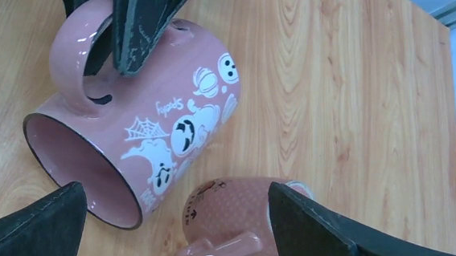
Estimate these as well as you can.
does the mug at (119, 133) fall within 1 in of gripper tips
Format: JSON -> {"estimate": false}
